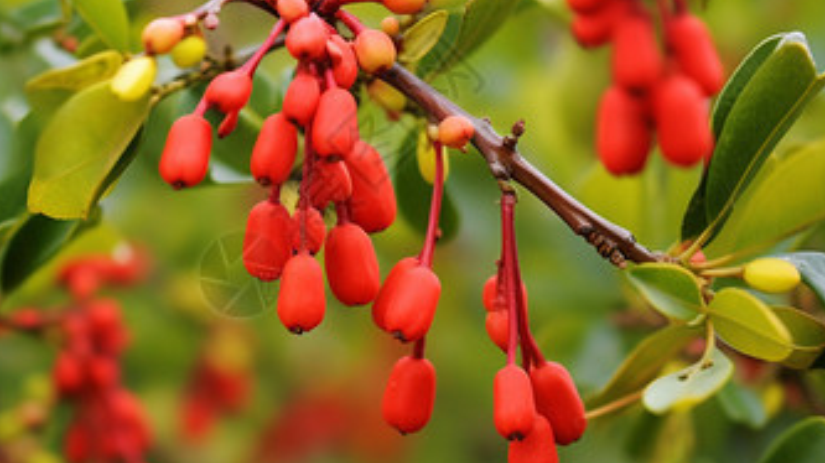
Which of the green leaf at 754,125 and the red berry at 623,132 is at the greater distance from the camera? The green leaf, by depth.
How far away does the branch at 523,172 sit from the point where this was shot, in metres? Its depth is about 0.247 m.
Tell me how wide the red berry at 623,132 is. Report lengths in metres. 0.006 m, roughly.
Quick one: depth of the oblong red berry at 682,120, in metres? Estimated at 0.196 m.
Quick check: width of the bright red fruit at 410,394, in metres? The bright red fruit at 410,394: about 0.007 m.
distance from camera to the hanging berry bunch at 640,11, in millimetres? Close to 193 mm.
